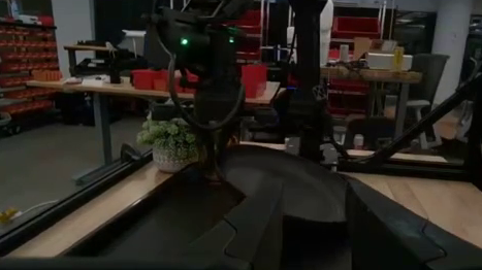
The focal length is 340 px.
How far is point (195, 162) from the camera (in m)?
0.729
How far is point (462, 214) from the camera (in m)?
0.589
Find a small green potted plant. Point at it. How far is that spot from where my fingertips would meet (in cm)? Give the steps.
Where the fingertips would meet: at (320, 198), depth ≈ 11.0 cm
Small green potted plant: at (166, 135), depth ≈ 67.8 cm
Forward = object depth − fingertip depth = 67.8 − 11.0 = 56.8 cm
Right of the fingertips ≈ -26.0 cm
Down from the fingertips ≈ -2.8 cm
Distance = √(forward² + right² + down²) = √(56.8² + (-26.0)² + (-2.8)²) = 62.5 cm
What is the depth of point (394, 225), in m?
0.073
